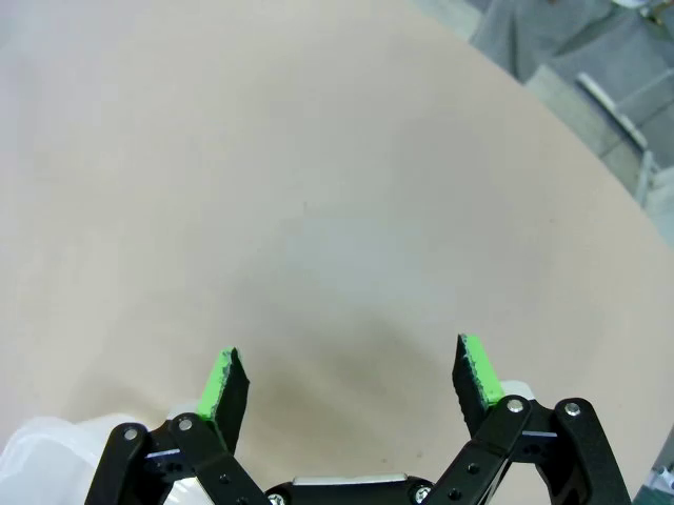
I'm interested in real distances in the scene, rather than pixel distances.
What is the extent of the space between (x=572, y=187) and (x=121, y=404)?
39.0 centimetres

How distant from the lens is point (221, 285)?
0.781 feet

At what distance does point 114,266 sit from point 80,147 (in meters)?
0.10

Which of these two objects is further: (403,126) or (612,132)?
(612,132)

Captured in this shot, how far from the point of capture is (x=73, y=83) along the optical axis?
237 millimetres

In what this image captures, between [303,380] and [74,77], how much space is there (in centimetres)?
30.3

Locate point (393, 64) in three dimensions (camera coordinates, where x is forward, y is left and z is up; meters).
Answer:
(0.272, -0.044, 0.154)

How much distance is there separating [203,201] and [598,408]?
36.6cm

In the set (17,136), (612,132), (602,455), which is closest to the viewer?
(602,455)

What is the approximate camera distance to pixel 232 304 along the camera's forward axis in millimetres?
238

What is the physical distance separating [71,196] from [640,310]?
0.50 meters

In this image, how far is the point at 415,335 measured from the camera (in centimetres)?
25.1

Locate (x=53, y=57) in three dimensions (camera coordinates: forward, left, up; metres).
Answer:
(0.236, 0.253, 0.181)

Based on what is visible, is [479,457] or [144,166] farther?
[144,166]

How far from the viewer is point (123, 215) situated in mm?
234

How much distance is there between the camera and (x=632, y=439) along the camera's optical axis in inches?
10.59

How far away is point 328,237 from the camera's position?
25.1 cm

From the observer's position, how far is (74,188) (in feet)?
0.75

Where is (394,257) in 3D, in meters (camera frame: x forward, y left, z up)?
(0.255, -0.038, 0.002)

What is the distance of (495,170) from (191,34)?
0.27 m

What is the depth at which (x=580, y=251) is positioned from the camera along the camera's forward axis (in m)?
0.28

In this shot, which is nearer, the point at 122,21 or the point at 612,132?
the point at 122,21

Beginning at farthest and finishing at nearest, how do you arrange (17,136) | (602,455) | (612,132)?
(612,132)
(17,136)
(602,455)
